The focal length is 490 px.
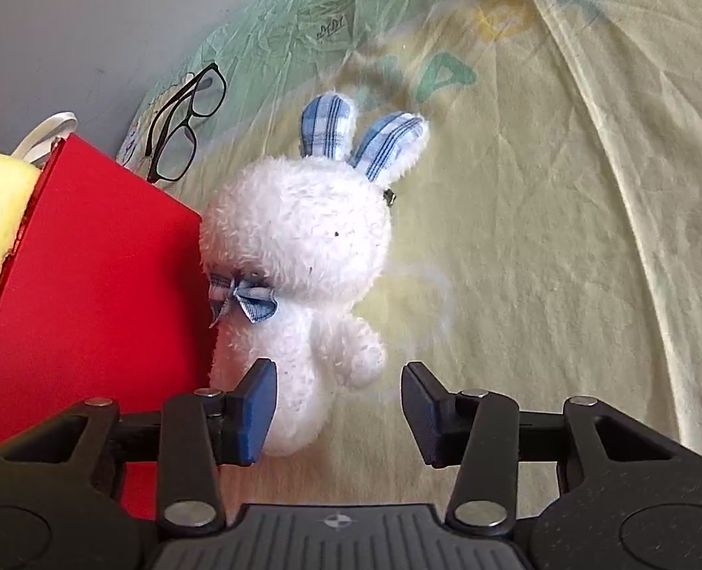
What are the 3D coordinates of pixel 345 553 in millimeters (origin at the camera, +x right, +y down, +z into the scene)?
(0, 30, 50)

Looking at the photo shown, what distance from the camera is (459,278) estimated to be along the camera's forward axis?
7.66 inches

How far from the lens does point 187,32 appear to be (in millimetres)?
567

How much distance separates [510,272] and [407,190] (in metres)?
0.073

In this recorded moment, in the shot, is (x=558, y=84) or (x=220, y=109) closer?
(x=558, y=84)

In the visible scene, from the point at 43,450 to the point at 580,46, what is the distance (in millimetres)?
247

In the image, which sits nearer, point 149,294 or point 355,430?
point 355,430

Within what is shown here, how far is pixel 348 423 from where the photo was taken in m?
0.200

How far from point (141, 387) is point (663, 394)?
0.211m

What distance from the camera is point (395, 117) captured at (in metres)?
0.234

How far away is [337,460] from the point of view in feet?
0.645

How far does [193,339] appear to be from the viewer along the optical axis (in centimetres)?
24.6

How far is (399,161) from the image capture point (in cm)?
22.4

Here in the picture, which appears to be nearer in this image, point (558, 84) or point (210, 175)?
point (558, 84)

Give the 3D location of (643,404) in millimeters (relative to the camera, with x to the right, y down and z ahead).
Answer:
(90, 38, 131)

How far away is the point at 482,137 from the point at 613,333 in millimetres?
110

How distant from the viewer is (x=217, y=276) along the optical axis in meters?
0.201

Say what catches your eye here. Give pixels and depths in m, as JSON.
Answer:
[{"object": "white plush rabbit", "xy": [303, 276], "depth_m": 0.179}, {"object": "red box", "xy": [94, 295], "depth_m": 0.204}]
